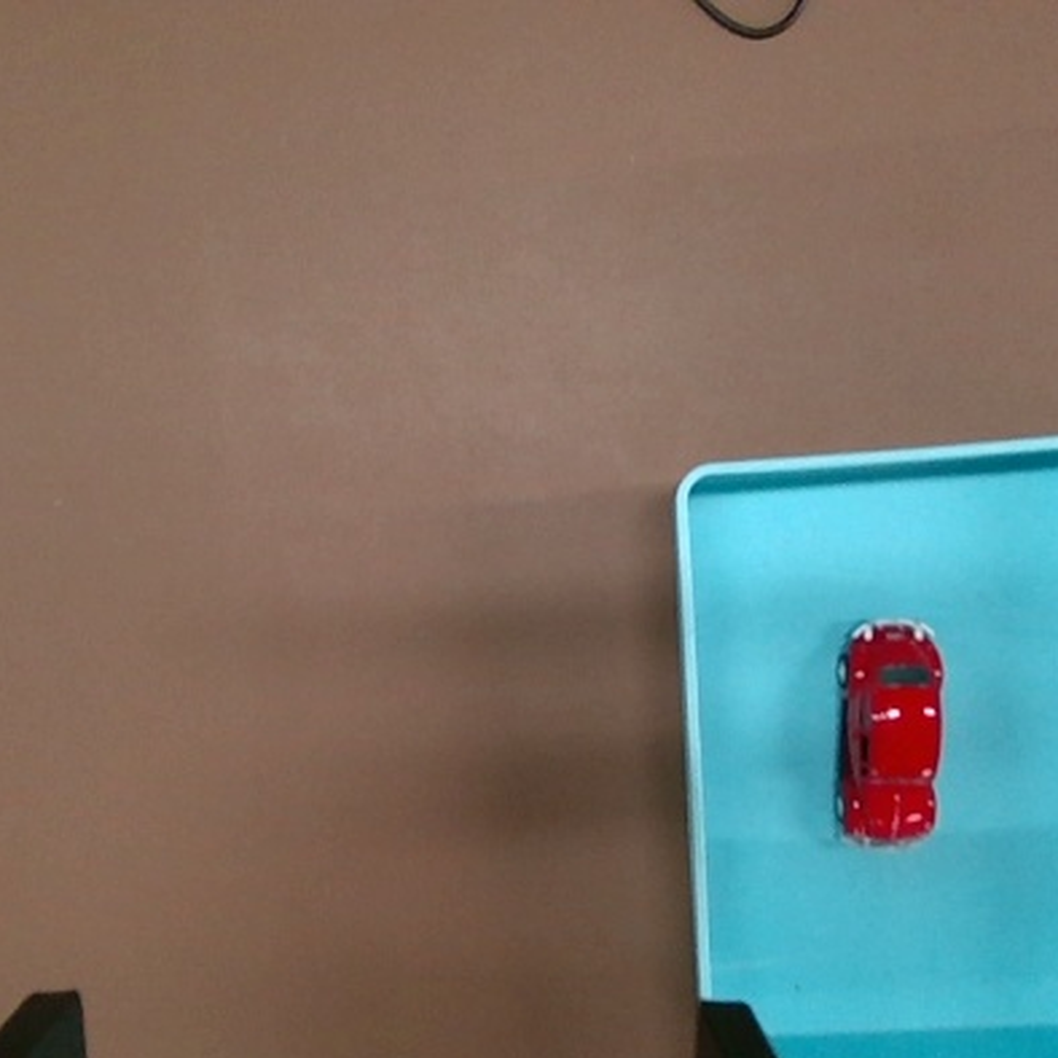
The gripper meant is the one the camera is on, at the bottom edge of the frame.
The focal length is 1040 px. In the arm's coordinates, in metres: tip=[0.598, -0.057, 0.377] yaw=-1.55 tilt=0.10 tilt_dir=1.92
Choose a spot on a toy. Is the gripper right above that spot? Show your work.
Toy: pixel (887, 669)
Going straight down, the gripper lands at: (507, 655)
Offset right in the picture: about 0.182 m
Offset up in the picture: about -0.002 m
Picture right, in the arm's axes = (cos(yaw), sin(yaw)) = (cos(-1.55), sin(-1.55)) = (0.021, -1.000)
Picture up, in the arm's axes = (-sin(yaw), cos(yaw)) = (1.000, 0.021)
Move = offset right * picture right + offset up * picture up = 0.182 * (0.021, -1.000) + (-0.002) * (1.000, 0.021) = (0.002, -0.182) m
Goal = tip + move = (0.598, -0.057) + (0.002, -0.182) = (0.600, -0.239) m
Distance to move = sqrt(0.002^2 + (-0.182)^2) = 0.182 m
Lined up (within 0.02 m)? 0.182 >= 0.02, so no
